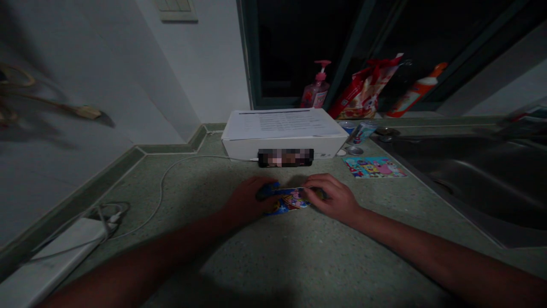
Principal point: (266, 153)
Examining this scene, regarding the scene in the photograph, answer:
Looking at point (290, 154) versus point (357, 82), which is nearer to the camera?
point (290, 154)

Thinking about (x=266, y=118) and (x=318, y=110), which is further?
(x=318, y=110)

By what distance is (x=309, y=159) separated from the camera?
0.410 meters

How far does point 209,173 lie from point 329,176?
1.093 feet

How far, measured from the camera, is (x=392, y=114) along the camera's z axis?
1.939ft

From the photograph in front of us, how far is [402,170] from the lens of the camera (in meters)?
0.402

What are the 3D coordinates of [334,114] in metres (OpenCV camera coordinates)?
(0.304, -0.231, 0.593)

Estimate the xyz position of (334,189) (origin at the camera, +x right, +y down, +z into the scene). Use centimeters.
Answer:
(12.2, 8.4, 23.5)

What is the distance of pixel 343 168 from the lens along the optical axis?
16.11 inches

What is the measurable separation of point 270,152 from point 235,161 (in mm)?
136

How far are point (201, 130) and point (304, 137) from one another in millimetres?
412

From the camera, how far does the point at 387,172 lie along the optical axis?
39.5 centimetres

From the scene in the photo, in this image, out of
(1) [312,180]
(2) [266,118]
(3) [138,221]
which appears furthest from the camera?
(2) [266,118]

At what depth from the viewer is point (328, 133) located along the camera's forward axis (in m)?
0.367

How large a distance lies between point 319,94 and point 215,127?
1.510 feet

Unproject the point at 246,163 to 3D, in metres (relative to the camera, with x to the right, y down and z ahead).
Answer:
(-0.066, 0.046, 0.435)

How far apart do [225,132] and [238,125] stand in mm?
51

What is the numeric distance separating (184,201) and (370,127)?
0.618m

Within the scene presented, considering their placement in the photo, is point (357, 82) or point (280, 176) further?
point (357, 82)

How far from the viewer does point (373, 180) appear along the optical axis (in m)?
0.372

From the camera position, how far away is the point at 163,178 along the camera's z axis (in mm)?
395

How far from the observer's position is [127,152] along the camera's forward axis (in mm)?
426

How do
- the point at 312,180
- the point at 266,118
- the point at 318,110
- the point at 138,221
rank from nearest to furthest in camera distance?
the point at 312,180
the point at 138,221
the point at 266,118
the point at 318,110
